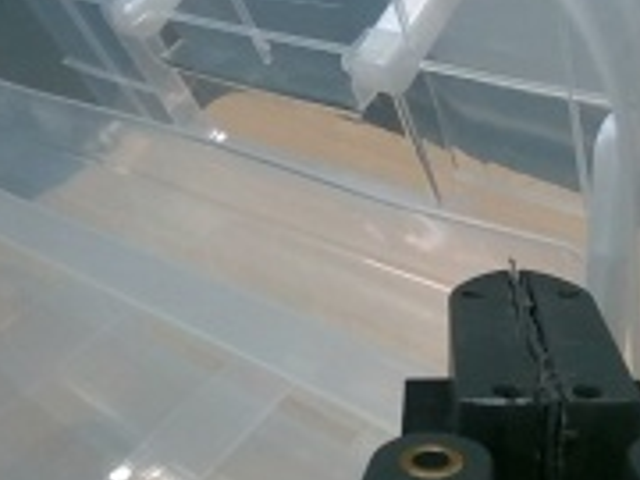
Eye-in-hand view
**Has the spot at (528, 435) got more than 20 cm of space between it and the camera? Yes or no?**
No.

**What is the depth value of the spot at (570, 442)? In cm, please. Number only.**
7.9

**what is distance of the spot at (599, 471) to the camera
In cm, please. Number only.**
7.8

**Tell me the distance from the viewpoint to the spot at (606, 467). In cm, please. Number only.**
7.8

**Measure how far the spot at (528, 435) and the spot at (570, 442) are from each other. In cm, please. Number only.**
0.5

